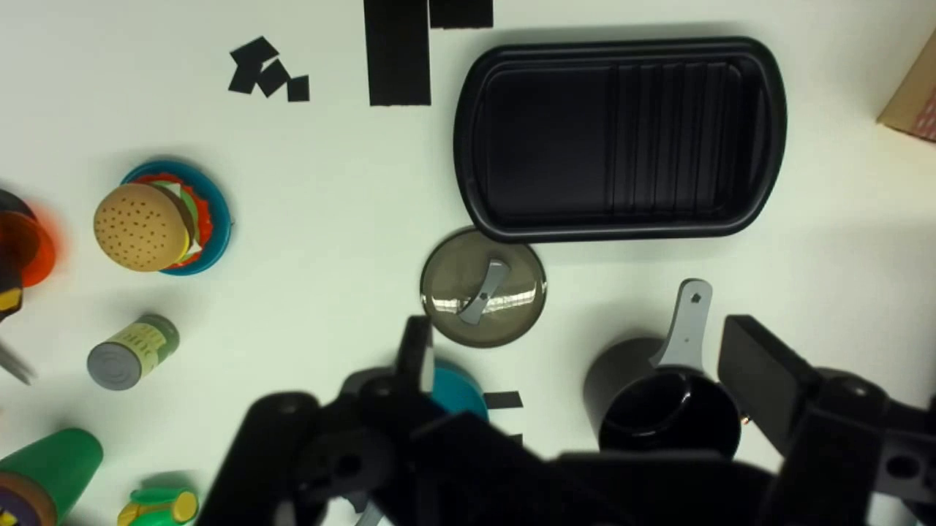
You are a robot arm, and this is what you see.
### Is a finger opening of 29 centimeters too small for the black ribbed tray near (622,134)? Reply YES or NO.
NO.

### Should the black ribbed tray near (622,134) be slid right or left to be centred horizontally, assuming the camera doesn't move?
left

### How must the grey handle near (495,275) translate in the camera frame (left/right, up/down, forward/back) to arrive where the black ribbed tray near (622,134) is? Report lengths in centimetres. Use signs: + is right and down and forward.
10.1, -11.5, -3.4

